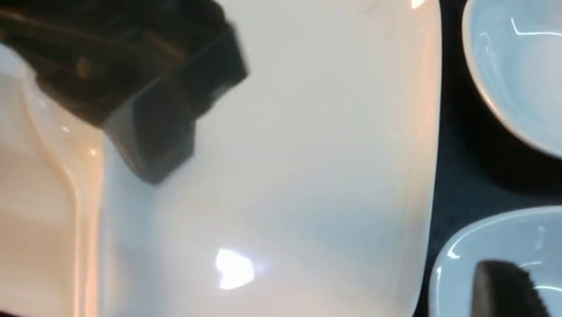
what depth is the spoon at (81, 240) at 0.320 m.
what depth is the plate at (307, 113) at 0.364 m.
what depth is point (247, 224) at 0.333 m.
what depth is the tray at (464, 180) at 0.355 m.
